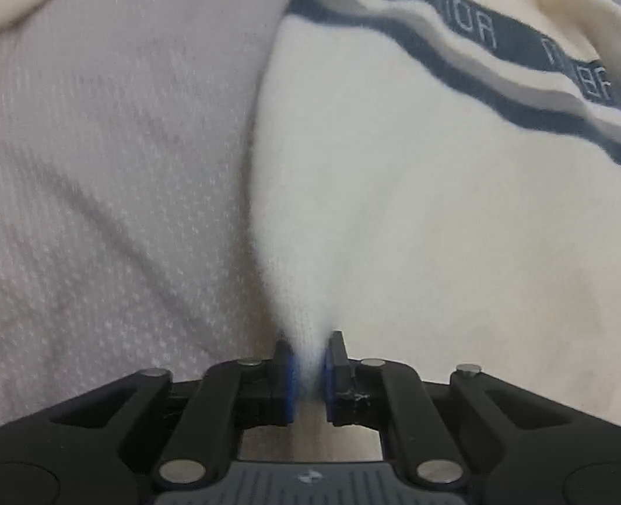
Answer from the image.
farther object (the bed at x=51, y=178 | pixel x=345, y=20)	Pixel x=345, y=20.
